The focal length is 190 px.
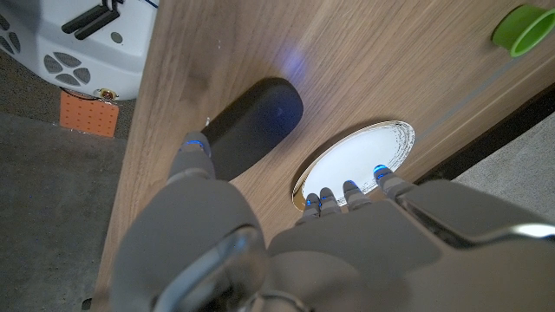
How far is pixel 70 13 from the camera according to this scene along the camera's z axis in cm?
51.9

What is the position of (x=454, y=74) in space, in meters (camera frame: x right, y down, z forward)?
(0.270, -0.128, 0.294)

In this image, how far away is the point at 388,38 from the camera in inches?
8.38

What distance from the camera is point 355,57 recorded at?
21.6cm

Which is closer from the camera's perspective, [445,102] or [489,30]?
[489,30]

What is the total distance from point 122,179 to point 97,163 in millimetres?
1030

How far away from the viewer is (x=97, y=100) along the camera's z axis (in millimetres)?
948

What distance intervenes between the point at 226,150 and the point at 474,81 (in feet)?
1.37

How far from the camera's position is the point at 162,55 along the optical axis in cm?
15.7

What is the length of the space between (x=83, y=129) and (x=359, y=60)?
54.20 inches

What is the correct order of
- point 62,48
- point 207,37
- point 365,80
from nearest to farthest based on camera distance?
point 207,37 < point 365,80 < point 62,48

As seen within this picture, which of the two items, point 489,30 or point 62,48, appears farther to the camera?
point 62,48

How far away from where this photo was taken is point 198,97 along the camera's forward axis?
19.1 cm

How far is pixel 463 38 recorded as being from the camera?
24.8cm

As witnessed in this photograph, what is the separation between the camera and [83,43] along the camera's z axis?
1.855 feet

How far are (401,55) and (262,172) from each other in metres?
0.24

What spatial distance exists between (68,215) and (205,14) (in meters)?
1.07

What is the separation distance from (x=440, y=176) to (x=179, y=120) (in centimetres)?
65.6

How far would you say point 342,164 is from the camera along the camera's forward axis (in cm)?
37.2

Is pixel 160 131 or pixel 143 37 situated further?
pixel 143 37

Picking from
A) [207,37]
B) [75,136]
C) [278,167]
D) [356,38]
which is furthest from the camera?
[75,136]

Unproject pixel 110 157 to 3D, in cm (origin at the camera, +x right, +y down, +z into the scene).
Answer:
(-89.1, -4.1, 101.9)

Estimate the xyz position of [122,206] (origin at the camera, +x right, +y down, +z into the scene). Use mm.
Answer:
(-216, 52, 266)
